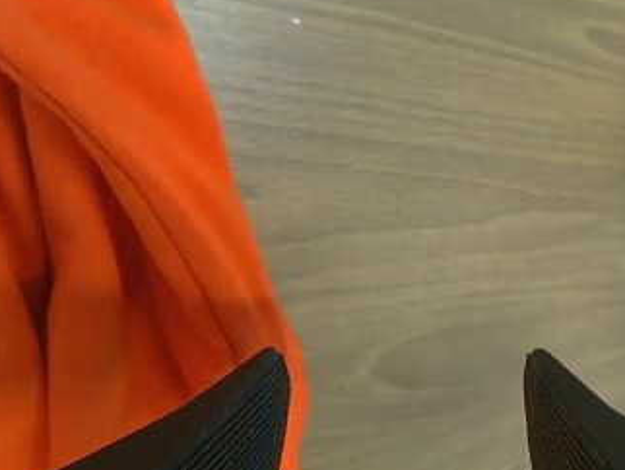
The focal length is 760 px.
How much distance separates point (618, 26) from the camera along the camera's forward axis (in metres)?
0.324

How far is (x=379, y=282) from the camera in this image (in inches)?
11.13

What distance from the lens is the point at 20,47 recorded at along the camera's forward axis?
162 millimetres

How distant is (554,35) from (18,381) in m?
0.232

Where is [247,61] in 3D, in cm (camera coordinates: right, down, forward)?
(-1.8, -5.1, 23.4)

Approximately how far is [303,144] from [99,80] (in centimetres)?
9.0

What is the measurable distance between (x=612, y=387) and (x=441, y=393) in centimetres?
13.4

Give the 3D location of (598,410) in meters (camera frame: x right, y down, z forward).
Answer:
(0.041, 0.025, 0.103)

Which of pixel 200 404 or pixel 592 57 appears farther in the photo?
pixel 592 57

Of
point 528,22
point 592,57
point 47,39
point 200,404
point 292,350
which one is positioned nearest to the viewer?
point 200,404

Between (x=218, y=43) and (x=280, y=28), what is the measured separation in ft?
0.069

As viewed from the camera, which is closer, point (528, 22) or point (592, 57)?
point (528, 22)

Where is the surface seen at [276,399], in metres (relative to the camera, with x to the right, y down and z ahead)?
(-0.006, 0.031, 0.144)

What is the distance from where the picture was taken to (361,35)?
9.97 inches

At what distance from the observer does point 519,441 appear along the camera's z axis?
357 mm

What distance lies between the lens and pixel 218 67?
22.9cm

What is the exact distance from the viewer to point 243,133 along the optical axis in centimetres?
23.9

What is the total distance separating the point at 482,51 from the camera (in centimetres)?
28.3

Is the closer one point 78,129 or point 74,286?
point 78,129

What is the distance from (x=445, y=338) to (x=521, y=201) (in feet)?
0.219

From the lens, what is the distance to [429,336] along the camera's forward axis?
304 mm

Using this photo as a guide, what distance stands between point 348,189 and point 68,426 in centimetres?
12.1

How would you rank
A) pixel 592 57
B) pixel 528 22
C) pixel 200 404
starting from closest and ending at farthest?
pixel 200 404 < pixel 528 22 < pixel 592 57
